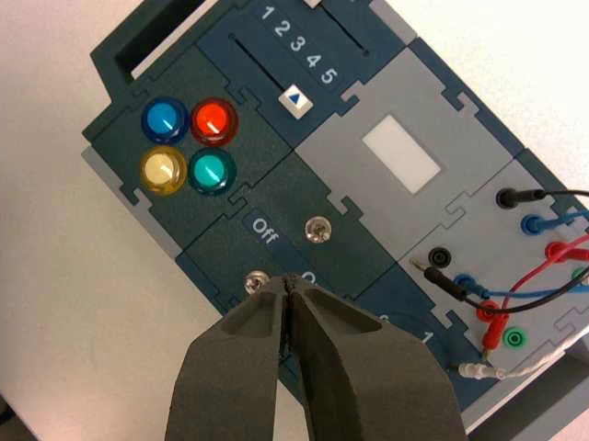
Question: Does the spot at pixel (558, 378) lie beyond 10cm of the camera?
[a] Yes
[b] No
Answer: a

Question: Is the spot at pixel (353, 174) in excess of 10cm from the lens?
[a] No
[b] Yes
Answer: b

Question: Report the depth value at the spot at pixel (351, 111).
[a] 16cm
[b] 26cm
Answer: b

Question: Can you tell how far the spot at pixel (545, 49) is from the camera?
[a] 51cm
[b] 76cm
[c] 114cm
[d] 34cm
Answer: d

